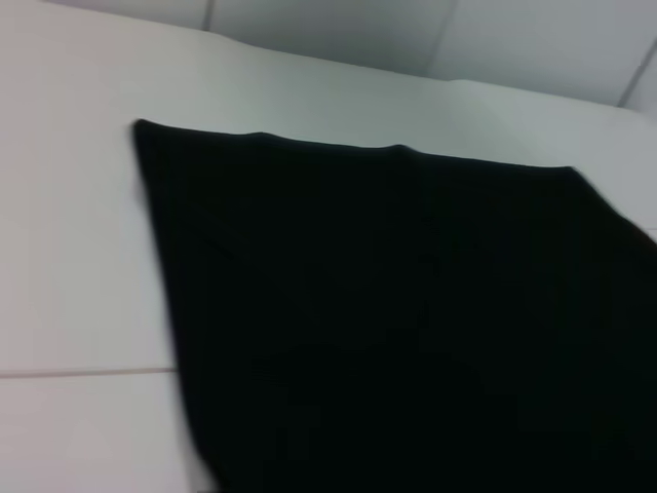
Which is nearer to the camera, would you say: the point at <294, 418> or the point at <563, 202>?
That would be the point at <294, 418>.

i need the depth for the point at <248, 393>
The depth is 33.8 cm.

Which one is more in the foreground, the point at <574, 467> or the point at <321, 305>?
The point at <574, 467> is closer.

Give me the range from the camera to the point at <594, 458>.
About 36.6 cm.

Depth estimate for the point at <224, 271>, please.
41.6 cm or so.

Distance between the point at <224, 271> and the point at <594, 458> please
Around 25.2 cm.

